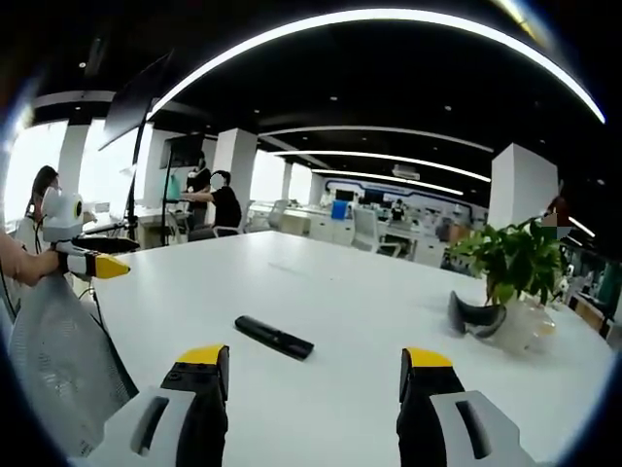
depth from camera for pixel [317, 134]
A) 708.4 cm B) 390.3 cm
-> B
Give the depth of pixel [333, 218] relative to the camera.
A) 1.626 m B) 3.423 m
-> B
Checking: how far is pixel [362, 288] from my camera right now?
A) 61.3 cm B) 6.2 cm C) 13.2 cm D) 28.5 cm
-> A
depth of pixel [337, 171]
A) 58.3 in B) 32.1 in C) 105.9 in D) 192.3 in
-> D
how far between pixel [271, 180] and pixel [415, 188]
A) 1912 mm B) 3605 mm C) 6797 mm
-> B
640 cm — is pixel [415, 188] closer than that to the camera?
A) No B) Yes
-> B
